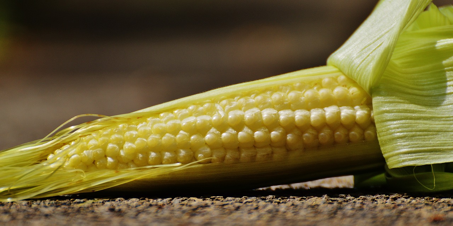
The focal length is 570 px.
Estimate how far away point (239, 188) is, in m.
0.198
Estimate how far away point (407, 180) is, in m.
0.192
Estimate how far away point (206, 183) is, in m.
0.194
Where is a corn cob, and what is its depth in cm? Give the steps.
Location: (230, 127)
Edges: (47, 159), (371, 106)
Apparent size = sqrt((371 - 47)**2 + (159 - 106)**2) = 328 px
True size ~ 11.0 cm
Distance from the camera = focal length * true size / apparent size = 570 * 11.0 / 328 = 19.1 cm
